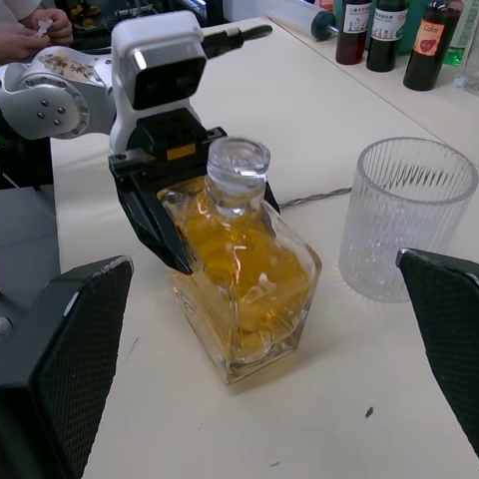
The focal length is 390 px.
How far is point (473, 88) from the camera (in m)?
0.467
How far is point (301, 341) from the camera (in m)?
0.264
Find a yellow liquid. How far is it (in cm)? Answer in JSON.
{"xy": [249, 278], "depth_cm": 19.4}
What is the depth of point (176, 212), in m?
0.219
